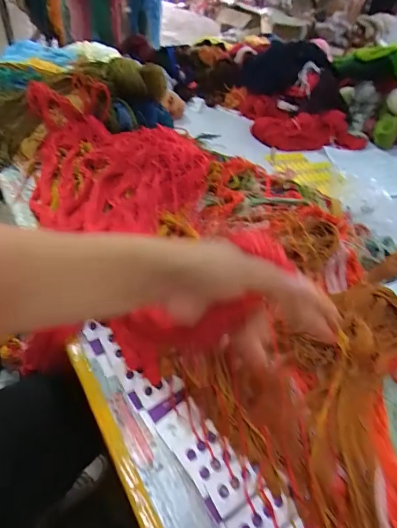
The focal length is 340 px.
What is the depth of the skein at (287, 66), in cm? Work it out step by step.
Edge pixels: (240, 86), (319, 47)
Physical size ≈ 27.0 cm
Apparent size = √((319 - 240)² + (86 - 47)²) = 88 px
Depth = focal length · physical size / apparent size = 340 · 27.0 / 88 = 104.3 cm
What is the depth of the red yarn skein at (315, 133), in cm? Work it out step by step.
Edge pixels: (258, 141), (366, 138)
Physical size ≈ 28.0 cm
Apparent size = √((366 - 258)² + (141 - 138)²) = 108 px
Depth = focal length · physical size / apparent size = 340 · 28.0 / 108 = 88.1 cm
